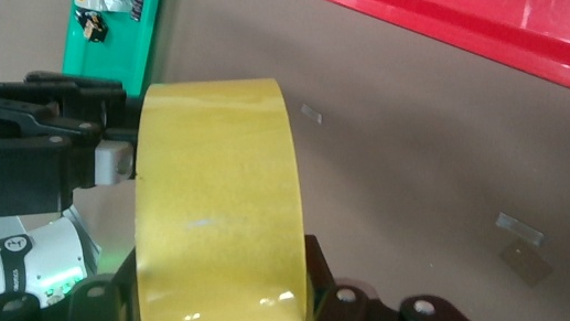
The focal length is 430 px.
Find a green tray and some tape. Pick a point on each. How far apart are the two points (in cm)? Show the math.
Green tray: pixel (120, 57), depth ≈ 72.1 cm
Tape: pixel (221, 248), depth ≈ 12.1 cm
Offset across the image ≈ 25.5 cm
Depth offset = 72.1 − 12.1 = 60.0 cm
Total distance = √(offset across the image² + depth offset²) = √(25.5² + 60.0²) = 65.2 cm
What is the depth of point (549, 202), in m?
0.31
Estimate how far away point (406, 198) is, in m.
0.38
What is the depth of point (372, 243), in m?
0.41
